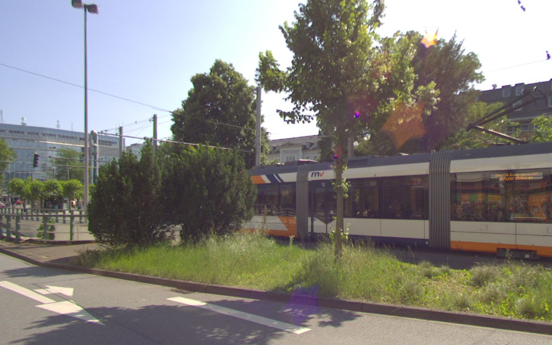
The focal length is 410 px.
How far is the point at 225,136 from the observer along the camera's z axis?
127 feet

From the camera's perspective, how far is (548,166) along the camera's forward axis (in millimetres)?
10301

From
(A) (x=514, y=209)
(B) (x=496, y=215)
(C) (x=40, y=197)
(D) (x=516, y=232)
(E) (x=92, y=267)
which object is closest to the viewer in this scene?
(E) (x=92, y=267)

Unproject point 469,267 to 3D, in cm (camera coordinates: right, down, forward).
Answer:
(470, 223, 941)

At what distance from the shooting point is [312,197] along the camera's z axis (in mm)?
16497

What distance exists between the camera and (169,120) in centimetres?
4391

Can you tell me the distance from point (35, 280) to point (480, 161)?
1163 cm

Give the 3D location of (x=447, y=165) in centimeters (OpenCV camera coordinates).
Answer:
(541, -21, 1244)

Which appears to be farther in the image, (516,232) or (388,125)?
(516,232)

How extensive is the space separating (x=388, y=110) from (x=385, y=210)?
609cm

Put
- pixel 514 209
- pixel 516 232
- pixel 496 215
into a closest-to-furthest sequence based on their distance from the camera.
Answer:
pixel 516 232 → pixel 496 215 → pixel 514 209

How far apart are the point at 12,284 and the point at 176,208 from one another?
461 cm

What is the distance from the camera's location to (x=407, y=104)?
852cm

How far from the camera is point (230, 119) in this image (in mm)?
39391

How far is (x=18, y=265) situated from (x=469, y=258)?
1219 cm

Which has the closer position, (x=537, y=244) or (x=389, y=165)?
(x=537, y=244)

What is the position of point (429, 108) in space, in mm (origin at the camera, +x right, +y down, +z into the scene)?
(3223, -1304, 8370)

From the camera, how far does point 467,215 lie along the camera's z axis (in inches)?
543

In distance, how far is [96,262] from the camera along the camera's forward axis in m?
10.0

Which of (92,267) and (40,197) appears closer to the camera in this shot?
(92,267)

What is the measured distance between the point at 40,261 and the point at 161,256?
4.07 m

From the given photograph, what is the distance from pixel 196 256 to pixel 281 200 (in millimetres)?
9228

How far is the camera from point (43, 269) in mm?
10282
